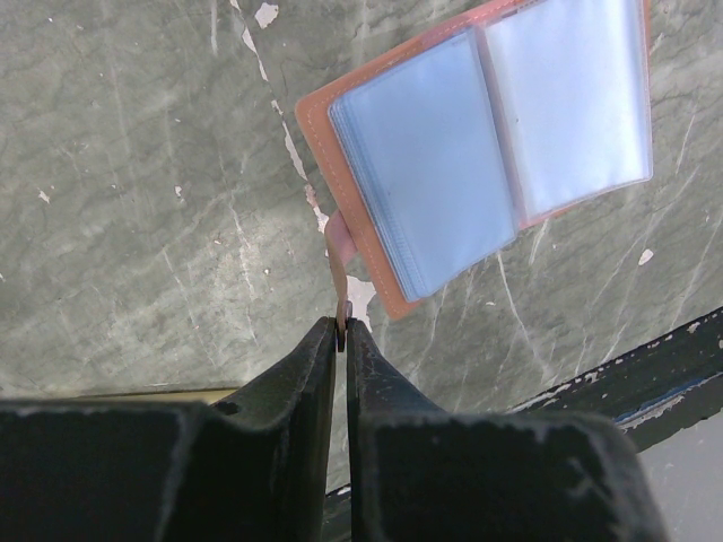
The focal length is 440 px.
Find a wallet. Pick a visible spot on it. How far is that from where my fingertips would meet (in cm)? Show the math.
Where the fingertips would meet: at (364, 329), depth ≈ 14.9 cm
Wallet: at (503, 117), depth ≈ 18.4 cm
Forward = object depth - fingertip depth = 18.4 - 14.9 = 3.5 cm
Right of the fingertips ≈ 5.8 cm
Down from the fingertips ≈ -8.4 cm
Distance = √(forward² + right² + down²) = √(3.5² + 5.8² + (-8.4)²) = 10.8 cm
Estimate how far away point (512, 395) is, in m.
0.286
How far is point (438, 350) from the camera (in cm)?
25.0
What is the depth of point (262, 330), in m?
0.214
